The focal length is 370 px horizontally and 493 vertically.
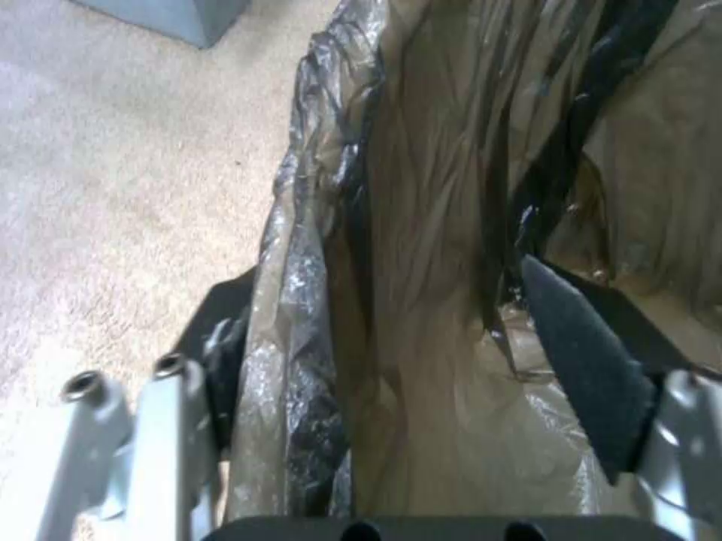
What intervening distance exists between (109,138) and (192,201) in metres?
0.14

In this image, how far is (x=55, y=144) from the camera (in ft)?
1.39

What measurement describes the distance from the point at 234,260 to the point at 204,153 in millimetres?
116

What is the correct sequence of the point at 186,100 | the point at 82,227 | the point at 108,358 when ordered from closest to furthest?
the point at 108,358, the point at 82,227, the point at 186,100

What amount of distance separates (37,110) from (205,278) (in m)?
0.30

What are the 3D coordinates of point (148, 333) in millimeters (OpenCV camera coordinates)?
(-190, 38, 332)

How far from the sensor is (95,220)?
38.1 centimetres

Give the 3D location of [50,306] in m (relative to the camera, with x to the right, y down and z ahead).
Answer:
(-0.292, 0.021, 0.347)

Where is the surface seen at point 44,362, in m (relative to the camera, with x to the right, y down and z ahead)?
(-0.279, 0.057, 0.326)

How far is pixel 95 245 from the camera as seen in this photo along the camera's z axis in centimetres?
37.0

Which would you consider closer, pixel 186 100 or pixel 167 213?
pixel 167 213

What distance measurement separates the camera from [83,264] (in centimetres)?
36.2

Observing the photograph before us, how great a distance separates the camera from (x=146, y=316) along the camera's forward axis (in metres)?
0.34

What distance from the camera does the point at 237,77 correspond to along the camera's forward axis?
1.481 ft

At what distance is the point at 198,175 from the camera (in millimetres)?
397

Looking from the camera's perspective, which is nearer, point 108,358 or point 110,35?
point 108,358

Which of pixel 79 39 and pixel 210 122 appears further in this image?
pixel 79 39

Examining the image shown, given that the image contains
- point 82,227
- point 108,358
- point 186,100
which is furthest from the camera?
point 186,100

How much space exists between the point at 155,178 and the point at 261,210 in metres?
0.13

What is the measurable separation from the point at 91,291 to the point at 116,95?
0.21m

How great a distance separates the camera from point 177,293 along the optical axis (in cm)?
34.5

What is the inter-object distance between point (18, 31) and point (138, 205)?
329mm

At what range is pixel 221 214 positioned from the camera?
37.7cm
